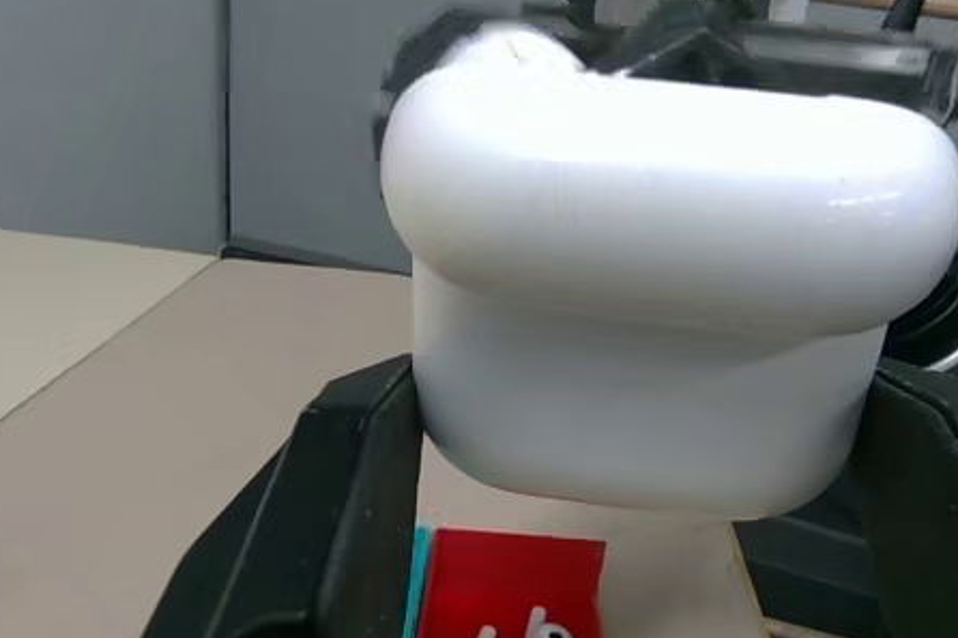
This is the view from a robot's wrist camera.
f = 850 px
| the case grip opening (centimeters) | 4.8 |
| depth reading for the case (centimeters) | 7.4 |
